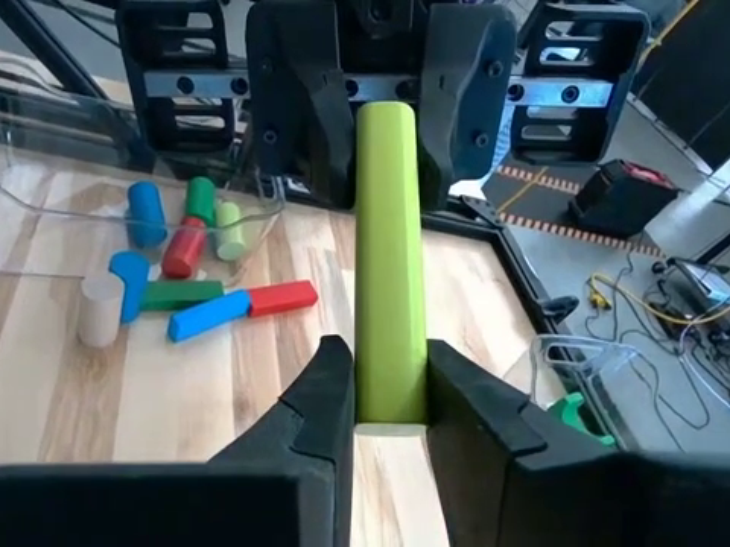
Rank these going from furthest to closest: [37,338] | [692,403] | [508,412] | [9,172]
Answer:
[692,403] > [9,172] > [37,338] > [508,412]

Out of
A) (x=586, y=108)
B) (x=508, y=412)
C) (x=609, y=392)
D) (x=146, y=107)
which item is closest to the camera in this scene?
(x=508, y=412)

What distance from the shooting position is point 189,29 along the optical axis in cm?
18.0

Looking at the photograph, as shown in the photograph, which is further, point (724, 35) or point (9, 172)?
point (724, 35)

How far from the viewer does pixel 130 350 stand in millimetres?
397

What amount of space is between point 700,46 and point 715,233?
145.9 centimetres

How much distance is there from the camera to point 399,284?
10.4 centimetres

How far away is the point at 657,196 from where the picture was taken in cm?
306.0

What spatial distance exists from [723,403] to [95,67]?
9.532 feet

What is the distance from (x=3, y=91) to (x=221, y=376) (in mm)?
319

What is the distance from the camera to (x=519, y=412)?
2.86 inches

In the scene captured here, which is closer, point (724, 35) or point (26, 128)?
point (26, 128)

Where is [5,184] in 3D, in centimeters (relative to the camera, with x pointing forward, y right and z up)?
(44.9, -34.1, 8.4)

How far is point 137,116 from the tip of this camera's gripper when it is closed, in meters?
0.143

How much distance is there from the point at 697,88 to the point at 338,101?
15.474ft

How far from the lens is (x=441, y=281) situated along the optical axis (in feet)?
2.114

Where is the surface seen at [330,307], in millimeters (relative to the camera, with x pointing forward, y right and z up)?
(528, -37, -37)

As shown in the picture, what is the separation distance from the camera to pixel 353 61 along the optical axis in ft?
0.602

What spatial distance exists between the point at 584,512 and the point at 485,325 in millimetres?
588

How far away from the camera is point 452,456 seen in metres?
0.087

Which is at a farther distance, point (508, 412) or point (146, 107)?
point (146, 107)

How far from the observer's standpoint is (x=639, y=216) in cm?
315.8

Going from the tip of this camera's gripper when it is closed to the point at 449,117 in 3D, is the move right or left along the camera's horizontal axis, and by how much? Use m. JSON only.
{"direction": "right", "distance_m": 0.018}

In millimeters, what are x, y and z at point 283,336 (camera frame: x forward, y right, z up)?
(475, -79, -61)

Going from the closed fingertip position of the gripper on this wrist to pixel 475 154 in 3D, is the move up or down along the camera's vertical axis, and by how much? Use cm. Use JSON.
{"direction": "up", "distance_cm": 6.4}

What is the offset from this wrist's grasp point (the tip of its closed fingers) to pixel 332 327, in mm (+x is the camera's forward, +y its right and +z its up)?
(401, -40, -36)

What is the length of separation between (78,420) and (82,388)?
2.6cm
